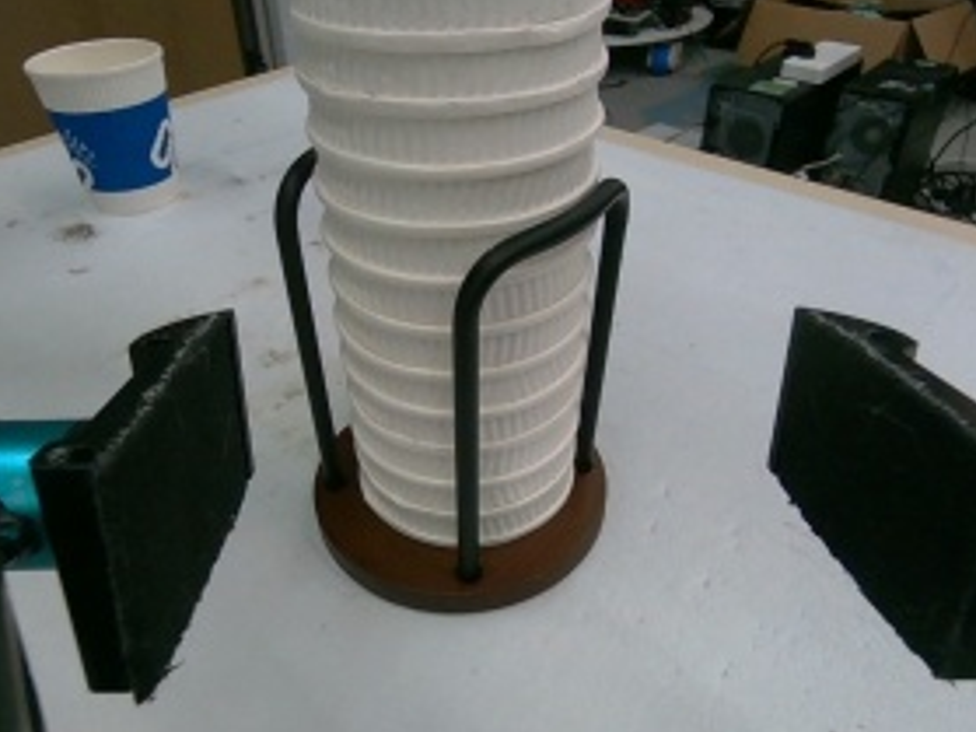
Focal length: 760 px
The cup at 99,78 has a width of 6.5 cm.
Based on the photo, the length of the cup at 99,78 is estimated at 11.2 cm.
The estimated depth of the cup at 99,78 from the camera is 44.0 cm.
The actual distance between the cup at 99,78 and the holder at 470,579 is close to 37.8 cm.
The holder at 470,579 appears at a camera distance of 24.2 cm.
